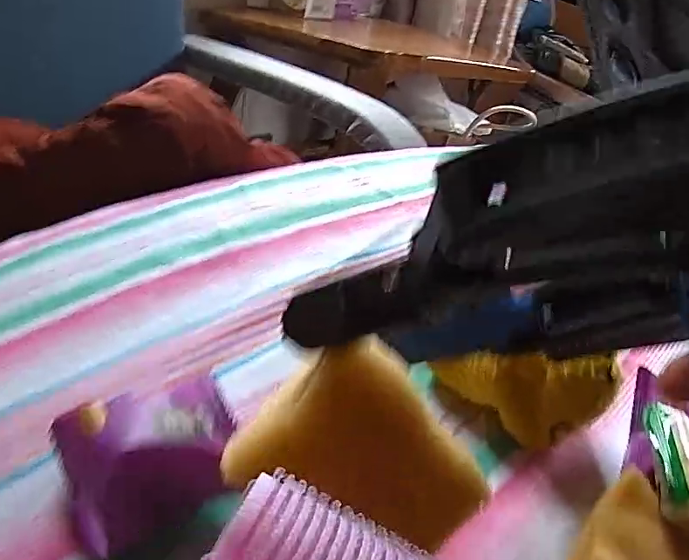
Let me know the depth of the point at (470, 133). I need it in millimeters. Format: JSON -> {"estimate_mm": 1028}
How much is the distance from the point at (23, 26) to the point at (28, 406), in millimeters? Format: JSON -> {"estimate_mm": 687}
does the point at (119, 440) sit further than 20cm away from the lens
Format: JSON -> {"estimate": false}
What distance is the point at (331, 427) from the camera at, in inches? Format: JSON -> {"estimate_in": 5.4}
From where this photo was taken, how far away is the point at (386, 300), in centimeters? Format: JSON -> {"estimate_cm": 12.9}
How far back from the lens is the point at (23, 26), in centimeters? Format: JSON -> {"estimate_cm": 60.4}
